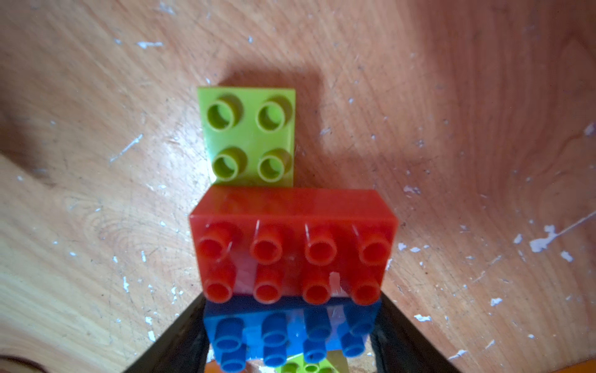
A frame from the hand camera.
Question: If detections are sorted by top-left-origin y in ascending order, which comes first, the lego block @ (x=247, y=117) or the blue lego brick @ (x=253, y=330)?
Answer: The lego block.

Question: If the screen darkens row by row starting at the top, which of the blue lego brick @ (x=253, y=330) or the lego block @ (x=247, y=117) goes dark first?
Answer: The lego block.

